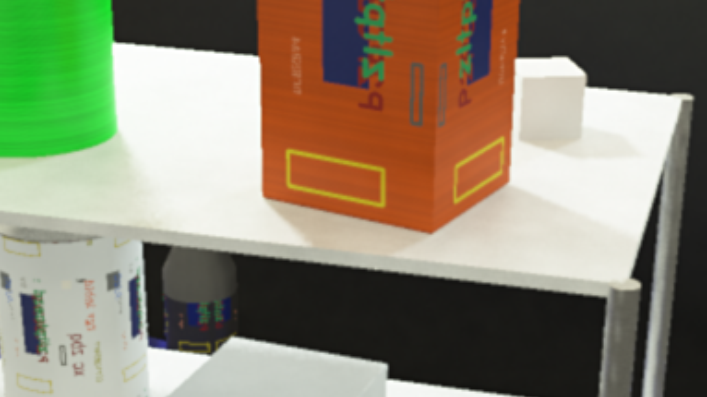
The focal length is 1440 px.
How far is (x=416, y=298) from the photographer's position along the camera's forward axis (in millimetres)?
1357

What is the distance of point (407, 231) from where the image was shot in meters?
0.50

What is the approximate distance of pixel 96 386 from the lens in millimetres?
656

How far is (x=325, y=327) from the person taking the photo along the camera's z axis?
4.659 feet

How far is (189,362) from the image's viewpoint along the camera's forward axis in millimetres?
783
